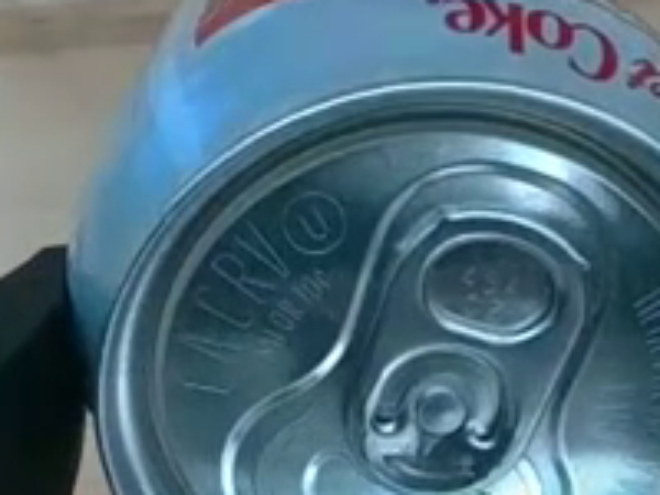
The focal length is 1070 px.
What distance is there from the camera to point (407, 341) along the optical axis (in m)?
0.085

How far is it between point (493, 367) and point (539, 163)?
0.054 feet

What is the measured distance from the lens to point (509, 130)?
0.080 metres

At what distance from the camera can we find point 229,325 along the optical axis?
0.278 ft

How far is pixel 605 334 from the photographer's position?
85 mm

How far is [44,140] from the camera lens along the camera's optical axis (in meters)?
0.351

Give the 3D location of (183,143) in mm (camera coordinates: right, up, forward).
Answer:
(-11, 8, 84)

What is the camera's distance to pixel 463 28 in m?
0.084

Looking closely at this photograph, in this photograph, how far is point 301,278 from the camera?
0.275ft

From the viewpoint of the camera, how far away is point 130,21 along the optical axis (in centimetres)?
34.0

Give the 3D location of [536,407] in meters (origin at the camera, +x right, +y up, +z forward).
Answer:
(0.016, -0.012, 0.087)

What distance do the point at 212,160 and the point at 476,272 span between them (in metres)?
0.022

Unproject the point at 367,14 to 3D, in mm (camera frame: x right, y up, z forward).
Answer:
(3, 19, 86)

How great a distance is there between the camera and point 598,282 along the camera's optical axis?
83mm

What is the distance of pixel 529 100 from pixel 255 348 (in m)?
0.028

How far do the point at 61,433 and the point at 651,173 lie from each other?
0.052 meters
